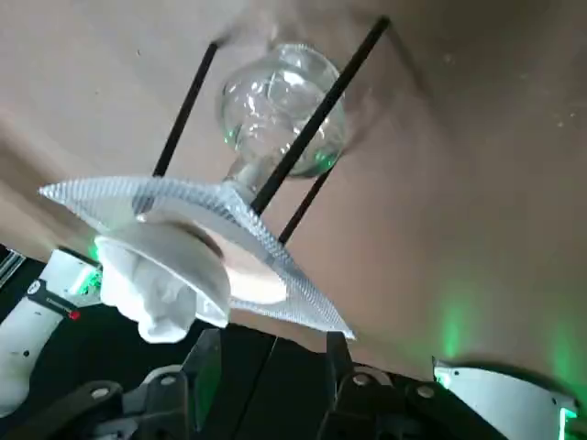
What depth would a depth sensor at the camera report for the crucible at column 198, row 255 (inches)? 5.8 inches
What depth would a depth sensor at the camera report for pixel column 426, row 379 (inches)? 27.2 inches
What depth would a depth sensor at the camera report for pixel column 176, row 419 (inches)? 3.2 inches
